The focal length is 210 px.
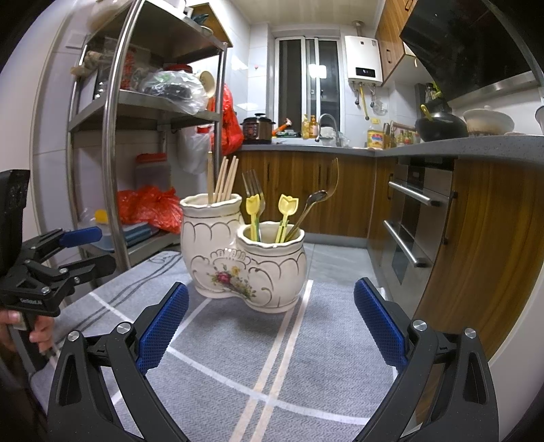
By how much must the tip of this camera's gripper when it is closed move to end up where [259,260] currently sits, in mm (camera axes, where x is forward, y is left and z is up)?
(95, 15, -2)

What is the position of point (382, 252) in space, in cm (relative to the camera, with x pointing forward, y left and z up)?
(111.5, -65.3, -16.4)

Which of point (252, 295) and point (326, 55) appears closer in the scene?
point (252, 295)

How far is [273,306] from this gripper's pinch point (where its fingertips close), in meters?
0.129

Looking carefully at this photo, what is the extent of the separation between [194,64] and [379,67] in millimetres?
1662

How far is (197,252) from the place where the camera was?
242mm

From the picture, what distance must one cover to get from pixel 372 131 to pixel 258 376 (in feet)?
6.308

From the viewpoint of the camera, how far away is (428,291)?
0.493 meters

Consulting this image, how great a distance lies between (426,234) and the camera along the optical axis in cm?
57.4

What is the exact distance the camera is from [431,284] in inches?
18.98

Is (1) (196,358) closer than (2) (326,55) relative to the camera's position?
Yes

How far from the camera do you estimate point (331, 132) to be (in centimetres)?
184.7

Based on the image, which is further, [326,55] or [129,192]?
[326,55]

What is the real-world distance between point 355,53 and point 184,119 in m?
1.822

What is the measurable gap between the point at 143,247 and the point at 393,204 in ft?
3.708

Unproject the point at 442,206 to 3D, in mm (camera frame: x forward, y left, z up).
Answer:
(472, -506, 54)

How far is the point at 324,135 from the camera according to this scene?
6.055 ft

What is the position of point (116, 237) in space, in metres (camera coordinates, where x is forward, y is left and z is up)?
(0.424, 0.397, -0.033)

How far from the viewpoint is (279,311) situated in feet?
0.822

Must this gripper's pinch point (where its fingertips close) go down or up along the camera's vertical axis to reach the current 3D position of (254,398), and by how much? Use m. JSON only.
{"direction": "down", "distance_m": 0.114}

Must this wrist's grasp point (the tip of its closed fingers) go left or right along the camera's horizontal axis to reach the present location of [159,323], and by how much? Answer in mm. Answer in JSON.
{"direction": "left", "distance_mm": 47}

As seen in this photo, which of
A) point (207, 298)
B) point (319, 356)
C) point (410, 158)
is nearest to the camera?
point (319, 356)

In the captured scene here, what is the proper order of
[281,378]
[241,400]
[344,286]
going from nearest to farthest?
[241,400]
[281,378]
[344,286]

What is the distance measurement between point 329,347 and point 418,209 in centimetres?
69.6

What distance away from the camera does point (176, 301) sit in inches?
3.44

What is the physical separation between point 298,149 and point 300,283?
1.427 meters

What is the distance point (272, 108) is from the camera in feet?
6.781
